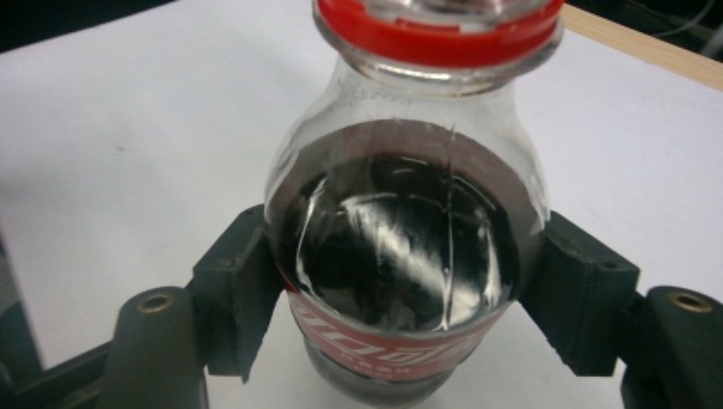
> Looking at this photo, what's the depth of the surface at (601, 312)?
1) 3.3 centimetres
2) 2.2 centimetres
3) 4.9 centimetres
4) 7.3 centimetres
4)
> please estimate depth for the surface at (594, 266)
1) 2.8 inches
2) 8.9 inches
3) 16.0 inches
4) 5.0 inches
1)
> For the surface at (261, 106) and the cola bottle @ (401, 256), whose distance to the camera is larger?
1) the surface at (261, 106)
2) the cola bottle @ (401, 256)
1)
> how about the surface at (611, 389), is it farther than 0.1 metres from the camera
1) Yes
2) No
1)
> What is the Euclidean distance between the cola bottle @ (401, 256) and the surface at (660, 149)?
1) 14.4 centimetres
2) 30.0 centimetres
2)
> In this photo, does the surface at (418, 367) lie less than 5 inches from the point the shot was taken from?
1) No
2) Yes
2)
